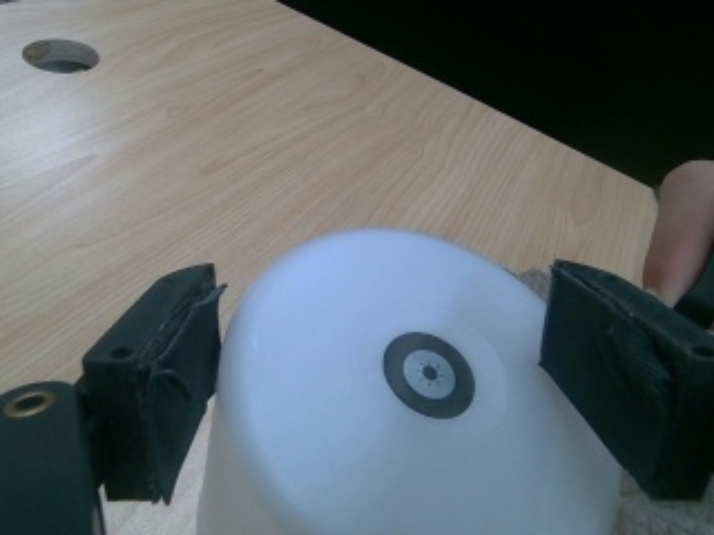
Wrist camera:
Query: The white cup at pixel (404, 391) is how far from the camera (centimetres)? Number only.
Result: 9.0
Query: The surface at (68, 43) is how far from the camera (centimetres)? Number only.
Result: 34.5
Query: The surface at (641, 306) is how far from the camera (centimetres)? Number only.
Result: 7.4
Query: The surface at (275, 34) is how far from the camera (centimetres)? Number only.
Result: 44.6
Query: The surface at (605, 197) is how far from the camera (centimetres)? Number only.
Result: 41.8
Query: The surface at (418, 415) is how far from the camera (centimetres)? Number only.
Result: 8.8
